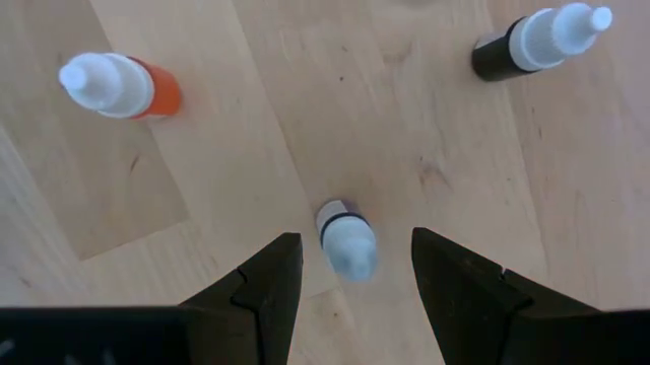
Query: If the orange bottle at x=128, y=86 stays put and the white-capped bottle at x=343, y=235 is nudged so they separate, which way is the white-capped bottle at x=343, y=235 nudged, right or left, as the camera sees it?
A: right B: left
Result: A
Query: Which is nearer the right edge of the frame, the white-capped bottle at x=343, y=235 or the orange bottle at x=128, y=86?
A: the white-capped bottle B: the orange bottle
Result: A
